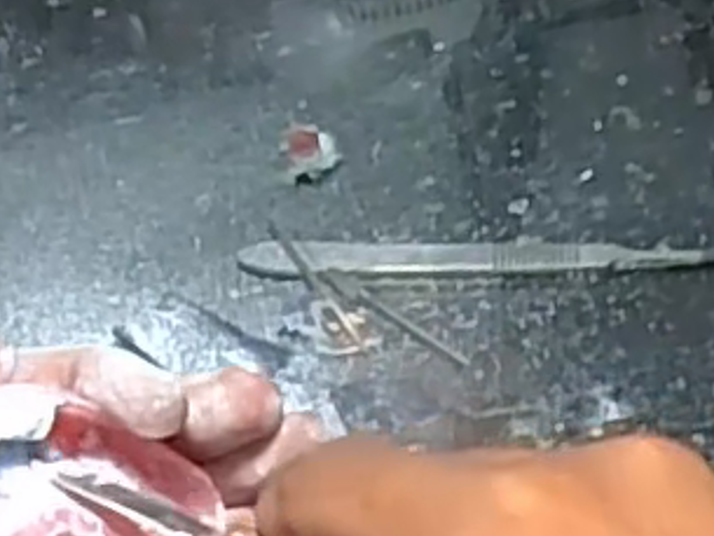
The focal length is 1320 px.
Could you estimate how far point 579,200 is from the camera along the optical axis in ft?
1.24

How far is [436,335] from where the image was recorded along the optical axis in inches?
13.29

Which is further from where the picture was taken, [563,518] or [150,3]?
[150,3]

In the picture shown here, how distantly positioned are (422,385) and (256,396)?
83 millimetres

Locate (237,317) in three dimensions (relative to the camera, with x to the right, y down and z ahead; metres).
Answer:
(-0.032, 0.013, 0.347)

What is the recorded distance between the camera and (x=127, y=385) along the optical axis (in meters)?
0.24

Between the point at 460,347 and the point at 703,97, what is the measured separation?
0.441 ft

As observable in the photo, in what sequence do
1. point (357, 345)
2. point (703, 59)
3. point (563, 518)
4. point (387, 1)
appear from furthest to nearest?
point (387, 1), point (703, 59), point (357, 345), point (563, 518)

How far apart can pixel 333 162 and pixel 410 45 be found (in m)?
0.08

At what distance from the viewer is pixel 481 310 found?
1.128ft

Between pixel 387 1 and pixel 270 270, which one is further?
pixel 387 1

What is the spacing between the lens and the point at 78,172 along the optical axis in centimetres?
40.6

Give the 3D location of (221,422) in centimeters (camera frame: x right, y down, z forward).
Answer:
(-2.6, 2.9, 25.0)

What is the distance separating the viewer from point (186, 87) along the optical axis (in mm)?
440

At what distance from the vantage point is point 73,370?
0.25 m

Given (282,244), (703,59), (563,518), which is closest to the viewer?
(563,518)

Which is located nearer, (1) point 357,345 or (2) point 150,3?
(1) point 357,345

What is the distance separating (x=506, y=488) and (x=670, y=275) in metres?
0.18

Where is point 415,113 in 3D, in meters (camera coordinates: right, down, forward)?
(0.018, -0.049, 0.417)

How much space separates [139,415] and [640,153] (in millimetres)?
205

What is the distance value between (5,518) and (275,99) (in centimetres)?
22.3

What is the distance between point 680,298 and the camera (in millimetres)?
342

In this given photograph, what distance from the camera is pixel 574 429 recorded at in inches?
12.21
